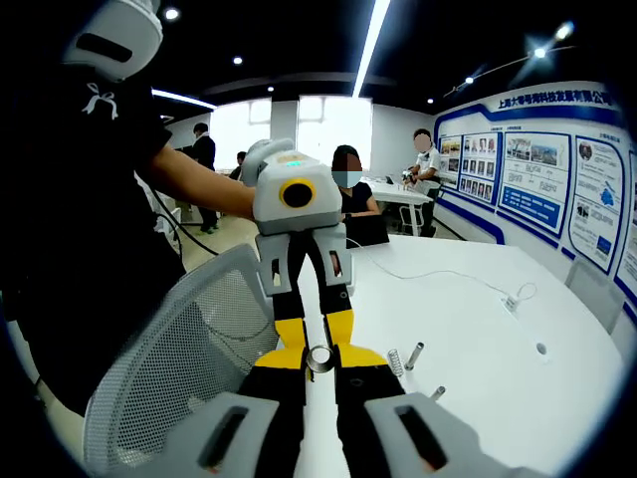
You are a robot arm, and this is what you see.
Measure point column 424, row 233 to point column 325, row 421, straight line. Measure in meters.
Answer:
~2.703 meters
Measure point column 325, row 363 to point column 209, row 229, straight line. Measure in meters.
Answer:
~3.354 meters
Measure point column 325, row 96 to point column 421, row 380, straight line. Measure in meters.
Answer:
~5.014 meters
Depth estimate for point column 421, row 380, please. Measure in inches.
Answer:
~9.9 inches
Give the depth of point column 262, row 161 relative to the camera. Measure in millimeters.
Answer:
~163 millimeters
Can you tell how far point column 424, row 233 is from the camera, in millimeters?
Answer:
~2518 millimeters
